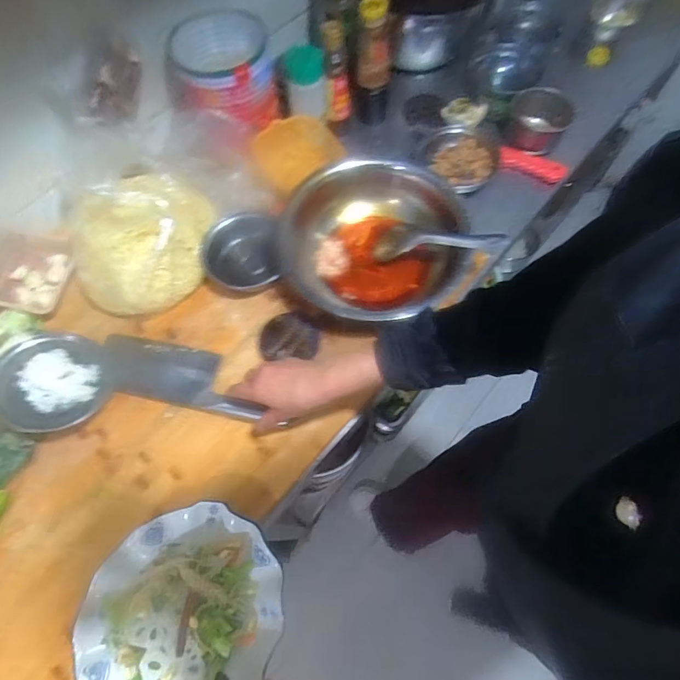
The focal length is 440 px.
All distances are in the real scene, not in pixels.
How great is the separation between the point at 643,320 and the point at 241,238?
580 millimetres

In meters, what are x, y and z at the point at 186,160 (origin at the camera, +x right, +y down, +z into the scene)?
(-0.264, -0.309, 0.749)

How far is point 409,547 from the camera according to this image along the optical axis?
1.144 m

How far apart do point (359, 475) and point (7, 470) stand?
3.242 feet

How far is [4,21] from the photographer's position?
1.700ft

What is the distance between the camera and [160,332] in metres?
0.662

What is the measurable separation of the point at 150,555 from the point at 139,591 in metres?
0.053

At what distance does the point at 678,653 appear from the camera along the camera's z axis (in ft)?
0.649

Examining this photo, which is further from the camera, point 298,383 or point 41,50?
point 41,50

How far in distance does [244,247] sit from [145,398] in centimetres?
27.5

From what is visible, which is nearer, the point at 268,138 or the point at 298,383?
the point at 298,383

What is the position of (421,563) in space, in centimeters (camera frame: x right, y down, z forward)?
(24.3, 66.7, 130.6)

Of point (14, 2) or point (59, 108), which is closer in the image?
point (14, 2)

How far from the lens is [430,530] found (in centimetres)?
100.7

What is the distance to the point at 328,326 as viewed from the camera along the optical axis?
65.1cm

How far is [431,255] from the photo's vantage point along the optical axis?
2.214ft

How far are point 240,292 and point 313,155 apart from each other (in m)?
0.306

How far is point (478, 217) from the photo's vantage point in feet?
2.485

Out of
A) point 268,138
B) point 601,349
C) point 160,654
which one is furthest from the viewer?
point 268,138

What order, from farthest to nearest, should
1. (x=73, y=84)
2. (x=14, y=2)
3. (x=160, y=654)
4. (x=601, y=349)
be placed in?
(x=73, y=84)
(x=14, y=2)
(x=160, y=654)
(x=601, y=349)

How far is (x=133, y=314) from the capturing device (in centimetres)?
66.6

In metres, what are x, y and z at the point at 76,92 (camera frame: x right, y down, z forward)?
(-0.365, -0.344, 0.606)

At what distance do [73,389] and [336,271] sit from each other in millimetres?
413
